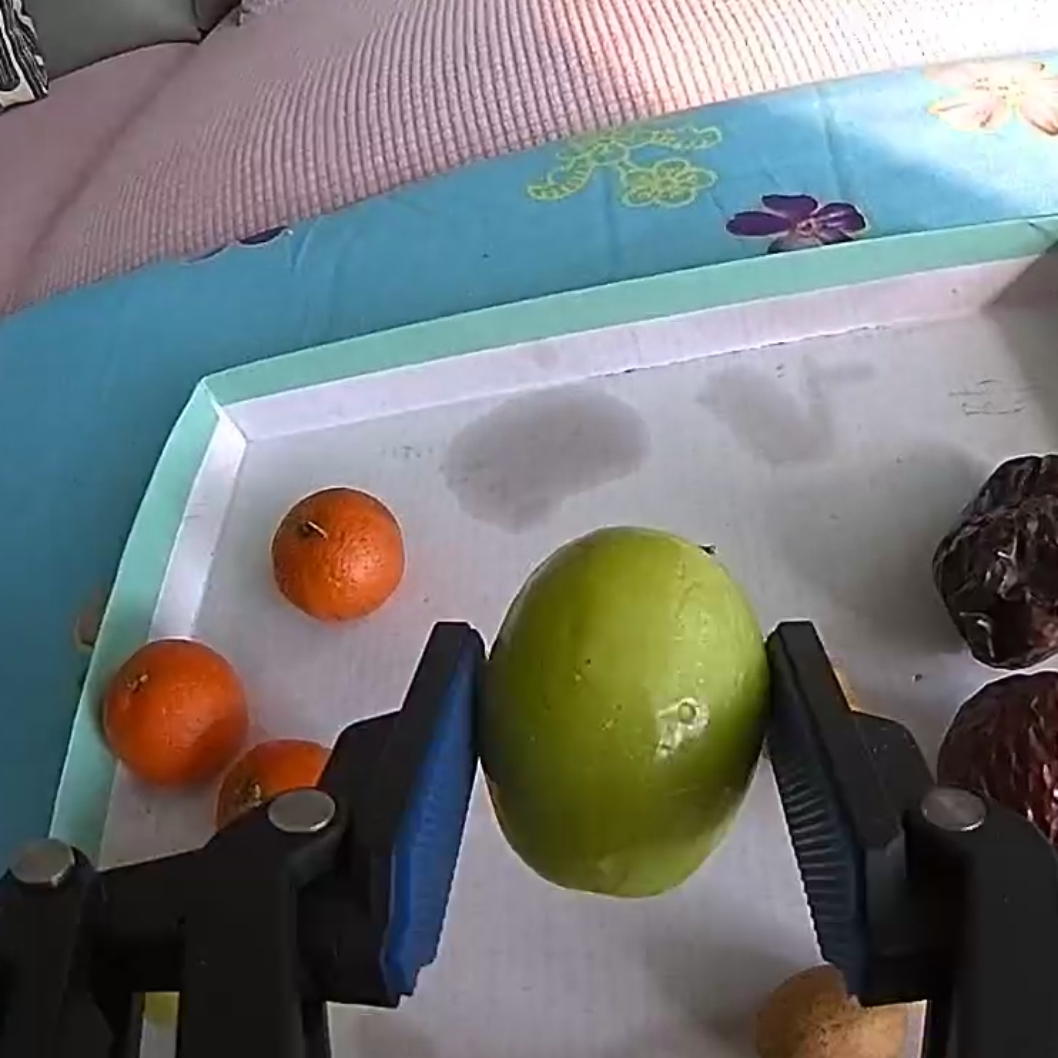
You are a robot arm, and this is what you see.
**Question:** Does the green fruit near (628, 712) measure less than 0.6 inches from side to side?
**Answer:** No

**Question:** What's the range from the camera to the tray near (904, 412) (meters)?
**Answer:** 0.236 meters

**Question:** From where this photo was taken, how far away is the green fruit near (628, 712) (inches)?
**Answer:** 3.9 inches

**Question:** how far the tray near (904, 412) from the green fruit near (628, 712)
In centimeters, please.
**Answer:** 16.2 centimeters

